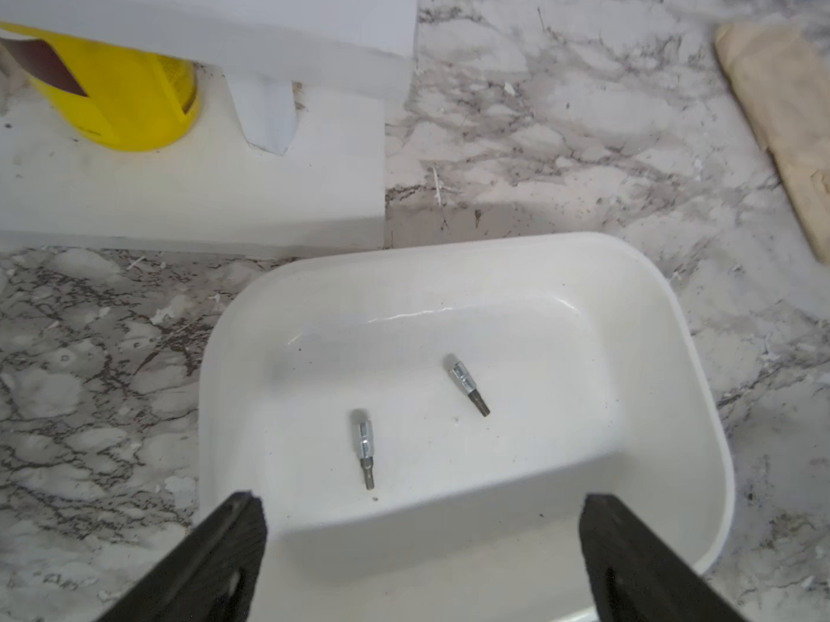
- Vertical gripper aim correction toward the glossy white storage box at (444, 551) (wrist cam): Down.
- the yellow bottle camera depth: 19.2 cm.
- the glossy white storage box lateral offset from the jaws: Right 1.3 cm.
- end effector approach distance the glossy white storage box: 7.1 cm.
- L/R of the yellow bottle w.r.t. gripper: Left.
